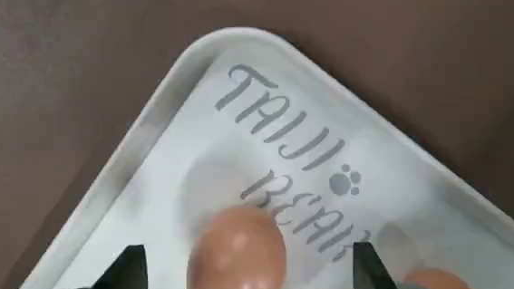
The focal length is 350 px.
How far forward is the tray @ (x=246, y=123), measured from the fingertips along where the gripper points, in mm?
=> 15 mm from the fingertips.
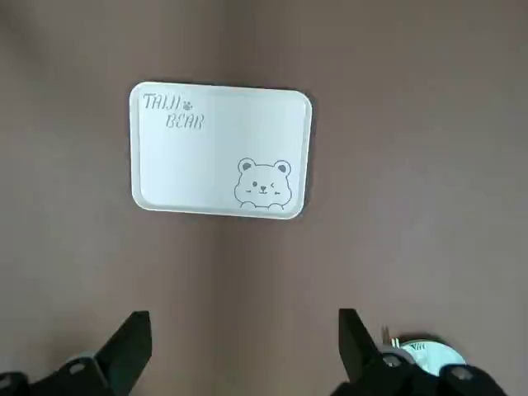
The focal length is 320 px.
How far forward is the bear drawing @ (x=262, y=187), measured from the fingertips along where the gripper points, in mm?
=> 424 mm from the fingertips.
